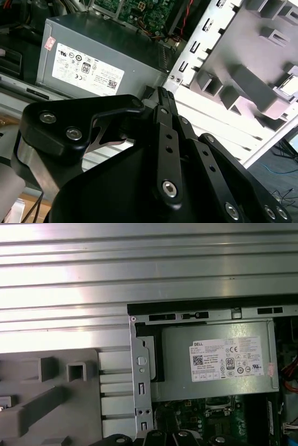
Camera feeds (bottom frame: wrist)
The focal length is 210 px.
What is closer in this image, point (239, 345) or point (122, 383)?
point (239, 345)

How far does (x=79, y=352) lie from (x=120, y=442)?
0.972 feet

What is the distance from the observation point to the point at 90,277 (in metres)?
0.385

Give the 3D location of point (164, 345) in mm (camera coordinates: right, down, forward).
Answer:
(16, 11, 223)

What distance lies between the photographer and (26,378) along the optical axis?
371 mm

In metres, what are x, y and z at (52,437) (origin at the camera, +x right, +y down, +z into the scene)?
(-0.166, 0.177, 0.368)

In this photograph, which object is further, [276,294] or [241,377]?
[276,294]

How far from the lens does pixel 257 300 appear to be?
216mm

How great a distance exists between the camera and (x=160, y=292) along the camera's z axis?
386mm

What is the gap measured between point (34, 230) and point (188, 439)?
1.424 feet

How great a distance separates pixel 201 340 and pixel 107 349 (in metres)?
0.206

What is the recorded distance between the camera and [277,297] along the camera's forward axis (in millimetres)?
216

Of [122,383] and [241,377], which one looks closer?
[241,377]

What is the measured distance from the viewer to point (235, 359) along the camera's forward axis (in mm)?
224

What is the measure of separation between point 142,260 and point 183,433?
0.334m

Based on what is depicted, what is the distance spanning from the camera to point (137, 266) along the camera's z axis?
0.387 m

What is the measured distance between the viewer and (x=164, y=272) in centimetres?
38.8

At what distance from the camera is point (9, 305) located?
0.382m

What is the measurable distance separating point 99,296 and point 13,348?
0.579 ft

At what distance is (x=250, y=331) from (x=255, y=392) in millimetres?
65

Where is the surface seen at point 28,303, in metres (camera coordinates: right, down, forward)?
(-0.214, -0.056, 0.382)
